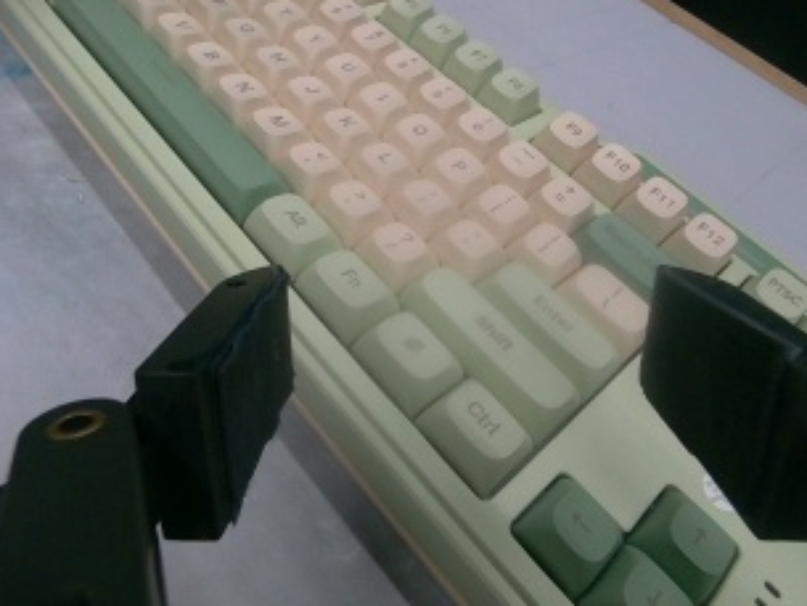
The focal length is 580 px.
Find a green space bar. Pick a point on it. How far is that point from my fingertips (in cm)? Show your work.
Where the fingertips would meet: at (467, 321), depth ≈ 11.2 cm
Green space bar: at (223, 160), depth ≈ 15.9 cm
Ahead = object depth - fingertip depth = 15.9 - 11.2 = 4.7 cm
Right of the fingertips ≈ -6.4 cm
Down from the fingertips ≈ -4.2 cm
Straight-line distance = √(ahead² + right² + down²) = √(4.7² + (-6.4)² + (-4.2)²) = 9.0 cm
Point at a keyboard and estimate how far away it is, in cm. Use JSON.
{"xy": [332, 144], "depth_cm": 17.7}
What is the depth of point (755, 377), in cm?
7.5
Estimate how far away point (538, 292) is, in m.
0.155
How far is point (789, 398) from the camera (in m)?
0.070
